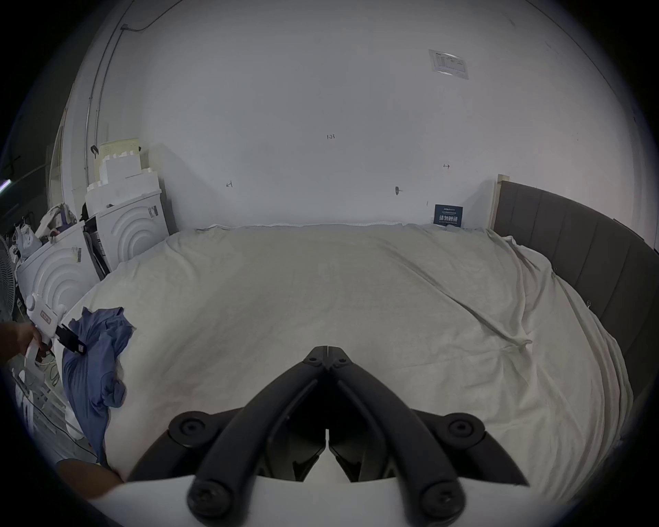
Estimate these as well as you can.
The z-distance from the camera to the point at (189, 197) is 110.8 centimetres.
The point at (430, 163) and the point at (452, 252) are 53.5 centimetres apart.
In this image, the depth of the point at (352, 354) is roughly 30.0 centimetres.
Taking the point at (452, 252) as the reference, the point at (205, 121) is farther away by 24.7 centimetres.
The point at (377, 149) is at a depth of 84.9 centimetres.
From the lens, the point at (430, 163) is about 83.2 centimetres away.
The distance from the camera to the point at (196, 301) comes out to 42.5 centimetres.
